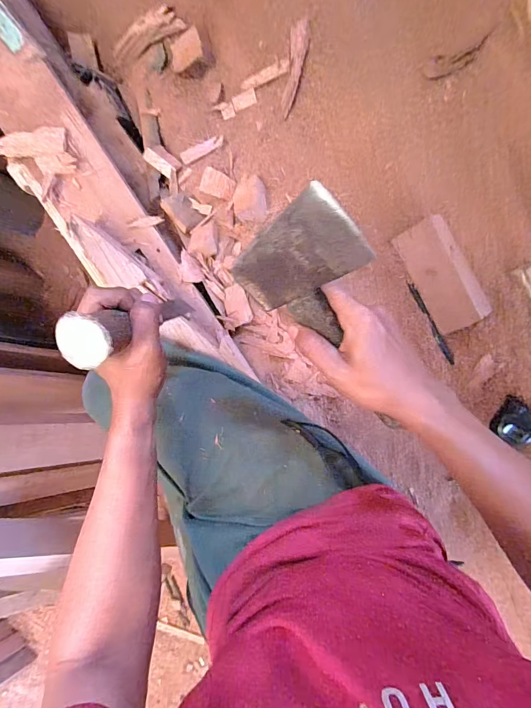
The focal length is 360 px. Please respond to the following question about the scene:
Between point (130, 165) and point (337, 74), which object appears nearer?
point (337, 74)

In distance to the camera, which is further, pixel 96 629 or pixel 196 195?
pixel 196 195

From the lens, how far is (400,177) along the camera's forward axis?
1.863 ft

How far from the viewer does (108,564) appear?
1.033 ft

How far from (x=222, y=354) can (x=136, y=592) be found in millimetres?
313

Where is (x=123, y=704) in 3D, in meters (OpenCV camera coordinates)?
(-0.113, 0.281, 0.289)

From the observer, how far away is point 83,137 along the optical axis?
0.606 metres

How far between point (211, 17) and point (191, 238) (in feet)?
1.503

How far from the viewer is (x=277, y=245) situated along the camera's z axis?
0.868ft

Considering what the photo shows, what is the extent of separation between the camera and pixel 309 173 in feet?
2.006

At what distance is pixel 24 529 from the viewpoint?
1.067m

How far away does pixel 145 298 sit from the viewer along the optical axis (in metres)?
0.318

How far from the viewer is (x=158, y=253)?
2.009 ft

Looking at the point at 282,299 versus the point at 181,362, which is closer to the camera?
the point at 282,299

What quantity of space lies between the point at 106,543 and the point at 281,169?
23.56 inches

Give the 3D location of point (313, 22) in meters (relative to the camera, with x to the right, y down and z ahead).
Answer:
(0.077, -0.539, 0.587)

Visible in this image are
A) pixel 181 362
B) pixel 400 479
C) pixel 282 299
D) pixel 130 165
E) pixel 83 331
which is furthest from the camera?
pixel 130 165

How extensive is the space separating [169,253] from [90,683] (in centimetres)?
54.3

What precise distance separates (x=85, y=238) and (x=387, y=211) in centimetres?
47.6

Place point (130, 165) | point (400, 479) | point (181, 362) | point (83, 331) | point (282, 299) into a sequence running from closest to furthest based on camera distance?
1. point (83, 331)
2. point (282, 299)
3. point (181, 362)
4. point (400, 479)
5. point (130, 165)

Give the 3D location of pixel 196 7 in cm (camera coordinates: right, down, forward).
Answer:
(-13.8, -68.9, 71.7)

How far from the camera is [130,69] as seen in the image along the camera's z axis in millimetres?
750

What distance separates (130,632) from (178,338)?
352 millimetres
